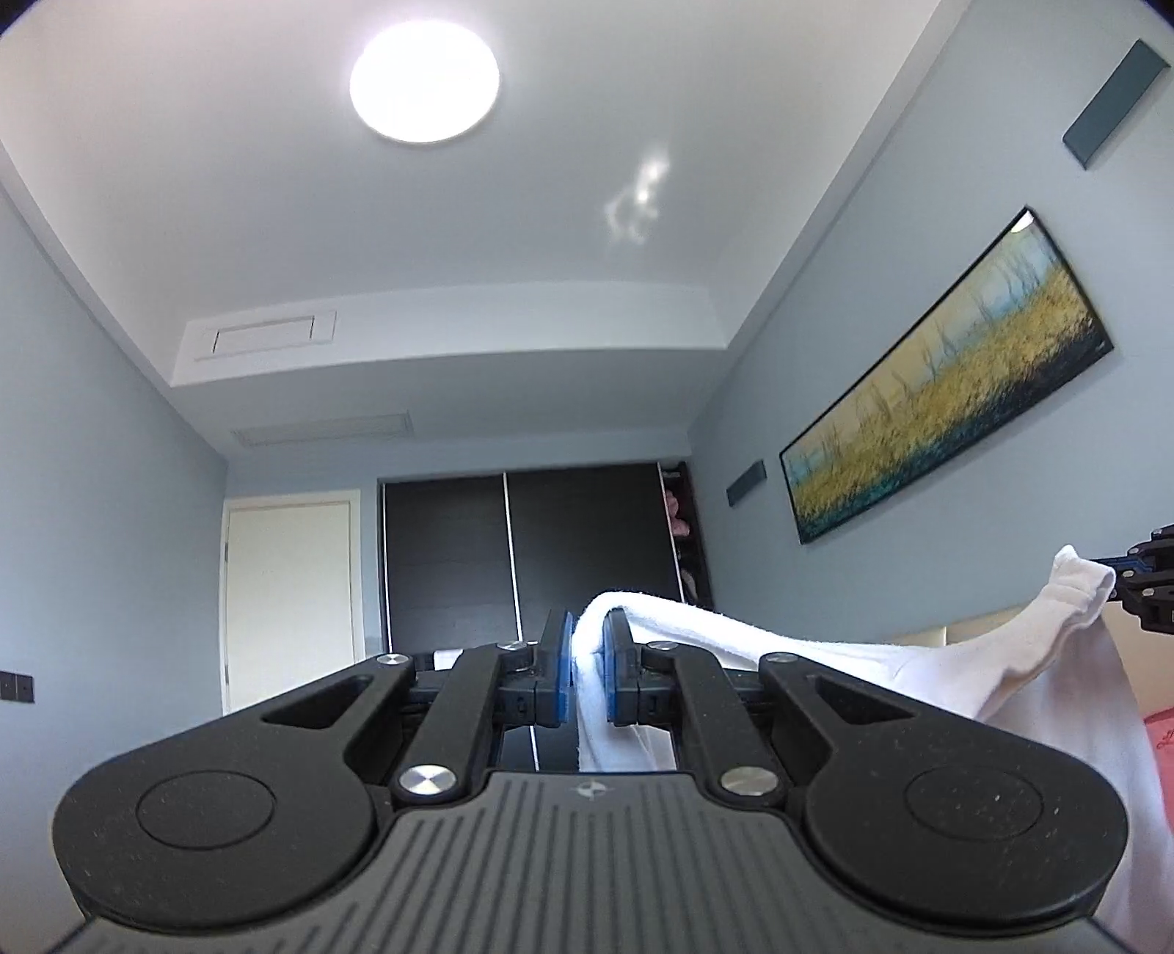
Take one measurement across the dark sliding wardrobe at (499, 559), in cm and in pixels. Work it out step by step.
Physical size: about 163.4 cm
Edges: (383, 569), (674, 545)
Size in the image = sqrt((674 - 383)^2 + (569 - 545)^2) = 292 px
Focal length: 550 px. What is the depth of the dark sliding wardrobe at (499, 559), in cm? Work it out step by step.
Distance from the camera = focal length * physical size / size in the image = 550 * 163.4 / 292 = 307.8 cm
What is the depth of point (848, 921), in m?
0.036
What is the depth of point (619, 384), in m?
2.723
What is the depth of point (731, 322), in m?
2.417
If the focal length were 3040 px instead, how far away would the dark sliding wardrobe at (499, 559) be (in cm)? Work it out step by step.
Distance from the camera = focal length * physical size / size in the image = 3040 * 163.4 / 292 = 1701.2 cm
